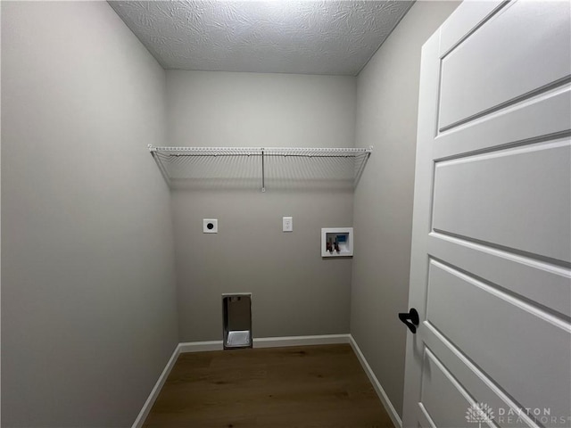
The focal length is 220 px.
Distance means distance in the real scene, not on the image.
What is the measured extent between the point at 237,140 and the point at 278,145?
35 cm

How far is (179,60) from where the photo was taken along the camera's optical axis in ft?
5.53

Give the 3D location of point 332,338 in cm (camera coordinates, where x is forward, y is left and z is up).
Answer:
(216, -46, -121)

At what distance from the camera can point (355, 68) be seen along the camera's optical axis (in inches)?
71.4

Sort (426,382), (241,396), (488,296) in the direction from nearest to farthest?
(488,296) → (426,382) → (241,396)

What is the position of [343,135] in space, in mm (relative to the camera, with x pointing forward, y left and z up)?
(1975, -520, 702)

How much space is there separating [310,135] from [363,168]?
53 centimetres

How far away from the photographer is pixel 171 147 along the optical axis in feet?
5.62

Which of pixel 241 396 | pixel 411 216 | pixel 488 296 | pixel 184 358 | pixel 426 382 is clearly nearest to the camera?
pixel 488 296

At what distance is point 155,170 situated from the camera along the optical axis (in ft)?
5.40

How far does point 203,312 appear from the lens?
2039 millimetres

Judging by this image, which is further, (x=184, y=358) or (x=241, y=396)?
(x=184, y=358)

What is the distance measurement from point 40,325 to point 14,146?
0.62 metres

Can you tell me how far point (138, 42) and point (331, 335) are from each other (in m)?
2.79

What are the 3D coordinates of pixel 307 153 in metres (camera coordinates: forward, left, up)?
(1.94, -0.19, 0.53)

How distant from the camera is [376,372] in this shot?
1.66 meters

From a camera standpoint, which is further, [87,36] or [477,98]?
[87,36]

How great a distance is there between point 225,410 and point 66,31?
7.27 ft

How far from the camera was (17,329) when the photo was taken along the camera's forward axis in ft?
2.35

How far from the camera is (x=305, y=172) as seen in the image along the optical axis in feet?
6.45

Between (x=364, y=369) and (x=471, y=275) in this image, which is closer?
(x=471, y=275)

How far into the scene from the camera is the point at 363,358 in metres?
1.88

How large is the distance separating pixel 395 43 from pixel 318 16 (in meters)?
0.49
